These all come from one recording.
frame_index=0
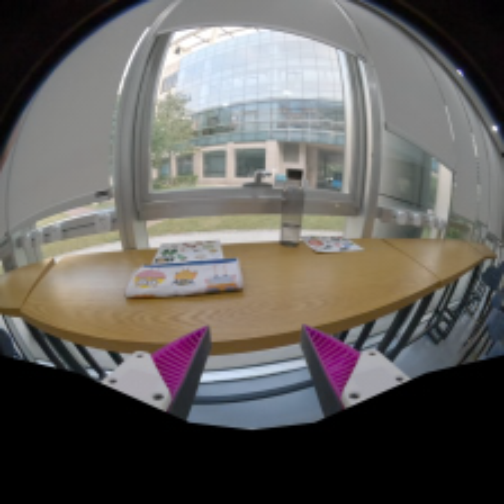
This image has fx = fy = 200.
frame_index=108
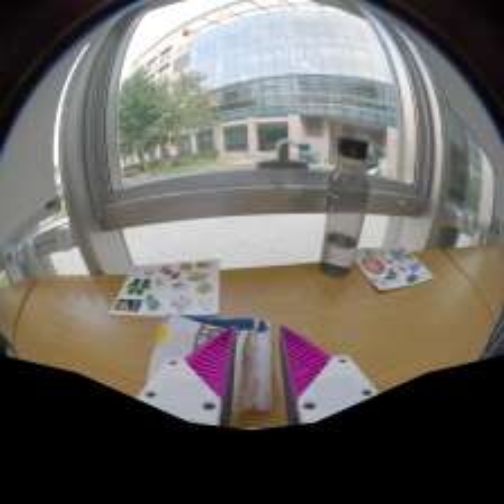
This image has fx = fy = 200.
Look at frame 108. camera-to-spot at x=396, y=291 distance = 38.1 cm
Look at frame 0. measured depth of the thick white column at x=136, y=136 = 38.6 cm
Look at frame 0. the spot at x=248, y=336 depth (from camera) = 20.1 cm
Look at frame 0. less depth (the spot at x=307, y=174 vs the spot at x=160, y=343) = the spot at x=160, y=343
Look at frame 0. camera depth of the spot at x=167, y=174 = 51.9 cm
